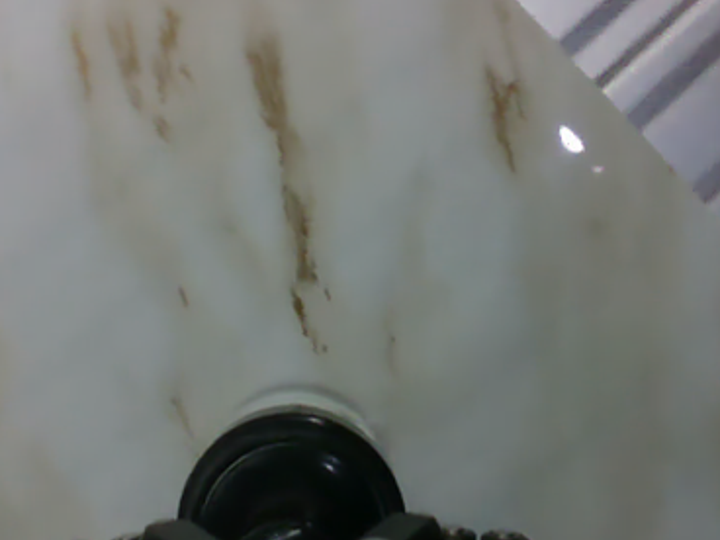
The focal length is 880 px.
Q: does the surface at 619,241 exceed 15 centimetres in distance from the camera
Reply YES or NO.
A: YES
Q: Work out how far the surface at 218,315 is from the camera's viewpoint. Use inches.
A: 13.7 inches
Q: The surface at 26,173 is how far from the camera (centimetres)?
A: 34.4 centimetres
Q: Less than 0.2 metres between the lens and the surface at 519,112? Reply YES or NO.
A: NO
